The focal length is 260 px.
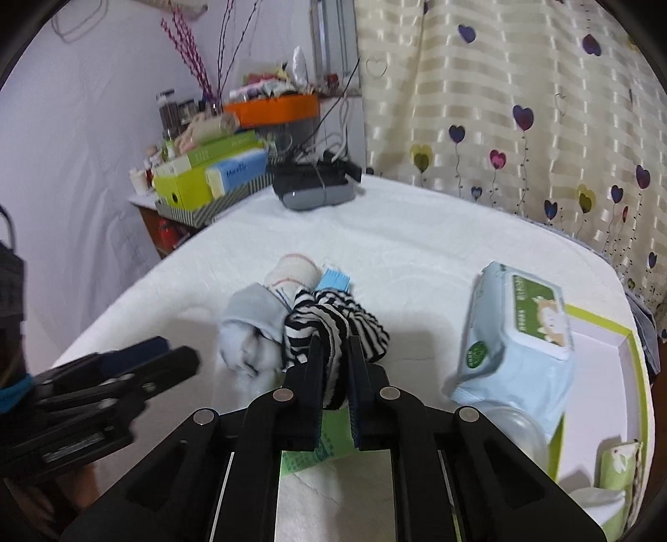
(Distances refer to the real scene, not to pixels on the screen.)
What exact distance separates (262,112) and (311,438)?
756mm

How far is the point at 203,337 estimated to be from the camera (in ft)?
0.785

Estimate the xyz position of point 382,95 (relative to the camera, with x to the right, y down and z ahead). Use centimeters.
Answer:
(11.1, -40.7, 45.6)

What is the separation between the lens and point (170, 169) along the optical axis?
42.9 cm

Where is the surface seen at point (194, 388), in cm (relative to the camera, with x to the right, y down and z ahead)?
(-12.6, 10.0, 19.5)

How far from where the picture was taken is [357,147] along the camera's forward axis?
2.219 feet

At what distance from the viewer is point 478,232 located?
1.157 feet

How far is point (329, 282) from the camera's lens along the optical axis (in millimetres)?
243

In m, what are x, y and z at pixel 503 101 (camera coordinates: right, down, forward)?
(0.404, -0.420, 0.390)

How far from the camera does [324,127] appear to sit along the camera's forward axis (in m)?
0.721

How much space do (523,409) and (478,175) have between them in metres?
0.575

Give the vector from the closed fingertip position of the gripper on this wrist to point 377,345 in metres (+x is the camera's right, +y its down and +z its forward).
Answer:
(0.035, 0.017, 0.070)

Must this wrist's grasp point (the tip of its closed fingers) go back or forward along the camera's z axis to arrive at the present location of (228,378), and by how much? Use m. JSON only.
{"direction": "forward", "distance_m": 0.075}

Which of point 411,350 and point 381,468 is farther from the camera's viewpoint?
point 411,350

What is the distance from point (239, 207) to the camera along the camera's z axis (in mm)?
468

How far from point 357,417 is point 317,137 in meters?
0.850

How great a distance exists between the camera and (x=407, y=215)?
1.302ft

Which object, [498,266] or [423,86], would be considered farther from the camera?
[423,86]

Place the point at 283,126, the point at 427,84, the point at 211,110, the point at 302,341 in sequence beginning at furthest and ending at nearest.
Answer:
the point at 211,110 > the point at 283,126 > the point at 427,84 > the point at 302,341

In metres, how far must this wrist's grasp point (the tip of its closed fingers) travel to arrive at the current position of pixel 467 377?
0.119

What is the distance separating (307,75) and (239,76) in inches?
8.51

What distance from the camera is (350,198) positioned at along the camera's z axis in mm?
448

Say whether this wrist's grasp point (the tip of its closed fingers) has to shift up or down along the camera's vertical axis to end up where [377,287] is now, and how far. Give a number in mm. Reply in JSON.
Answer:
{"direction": "up", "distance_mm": 27}

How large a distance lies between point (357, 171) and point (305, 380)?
0.394 metres

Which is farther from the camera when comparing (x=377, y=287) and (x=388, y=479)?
(x=377, y=287)

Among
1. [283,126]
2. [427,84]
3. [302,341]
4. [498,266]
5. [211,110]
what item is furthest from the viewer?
[211,110]

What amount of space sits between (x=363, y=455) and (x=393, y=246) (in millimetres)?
256
